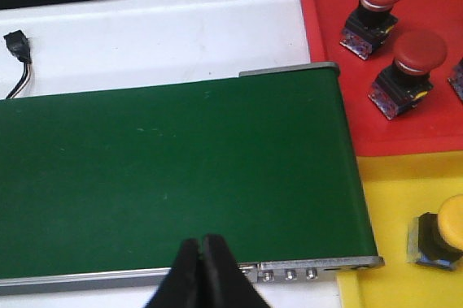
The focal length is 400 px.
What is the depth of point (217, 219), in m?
0.281
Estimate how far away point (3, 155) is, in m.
0.320
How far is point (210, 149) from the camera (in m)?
0.303
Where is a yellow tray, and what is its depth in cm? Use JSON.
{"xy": [402, 306], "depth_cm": 30.5}
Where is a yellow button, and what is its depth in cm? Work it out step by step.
Pixel: (451, 211)
Edge pixels: (450, 197), (450, 245)
Size in pixels = 245 - 197 = 48 px
Physical size ~ 3.0 cm
Depth = focal length * physical size / size in pixels = 400 * 3.0 / 48 = 25.0 cm
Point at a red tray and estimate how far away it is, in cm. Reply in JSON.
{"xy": [431, 6], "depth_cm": 42.1}
